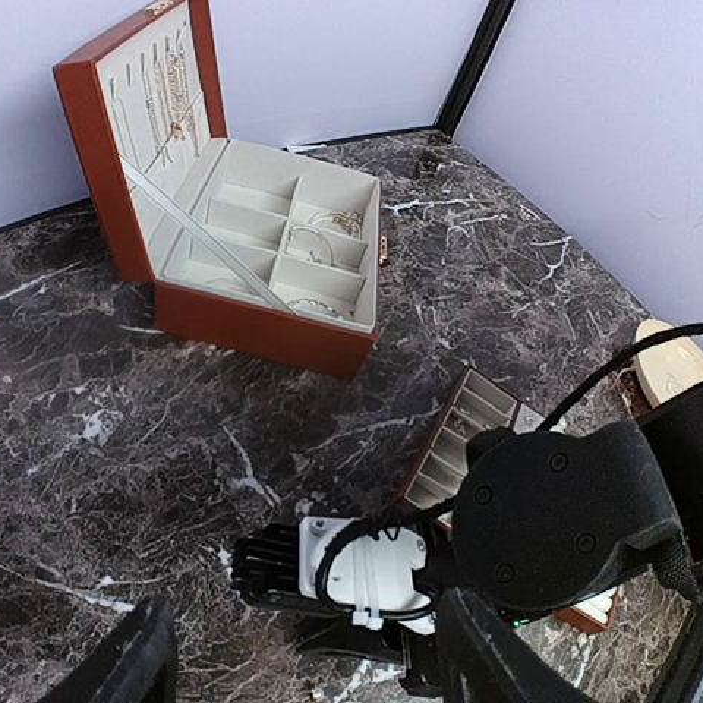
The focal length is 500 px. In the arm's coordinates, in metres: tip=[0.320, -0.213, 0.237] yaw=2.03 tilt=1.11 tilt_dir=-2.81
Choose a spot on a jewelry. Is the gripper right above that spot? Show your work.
Jewelry: pixel (298, 227)
Going straight down, the gripper lands at: (216, 669)
Offset right in the picture: about 0.045 m
Offset up in the picture: about 0.378 m
Picture right, in the arm's axes = (cos(yaw), sin(yaw)) = (cos(2.03), sin(2.03)) = (-0.443, 0.896)
Picture up, in the arm's axes = (-sin(yaw), cos(yaw)) = (-0.896, -0.443)
Move = offset right * picture right + offset up * picture up = 0.045 * (-0.443, 0.896) + 0.378 * (-0.896, -0.443) = (-0.359, -0.127) m
New position = tip + move = (0.320, -0.213) + (-0.359, -0.127) = (-0.039, -0.340) m
Distance to move = sqrt((-0.359)^2 + (-0.127)^2) = 0.381 m
Lined up (within 0.02 m)? 0.381 >= 0.02, so no
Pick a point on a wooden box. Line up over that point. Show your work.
Wooden box: pixel (284, 257)
Going straight down, the gripper lands at: (216, 669)
Offset right in the picture: about 0.032 m
Offset up in the picture: about 0.327 m
Picture right, in the arm's axes = (cos(yaw), sin(yaw)) = (cos(2.03), sin(2.03)) = (-0.443, 0.896)
Picture up, in the arm's axes = (-sin(yaw), cos(yaw)) = (-0.896, -0.443)
Move = offset right * picture right + offset up * picture up = 0.032 * (-0.443, 0.896) + 0.327 * (-0.896, -0.443) = (-0.307, -0.116) m
New position = tip + move = (0.320, -0.213) + (-0.307, -0.116) = (0.013, -0.329) m
Distance to move = sqrt((-0.307)^2 + (-0.116)^2) = 0.328 m
Lined up before the move (within 0.02 m)? 0.328 >= 0.02, so no
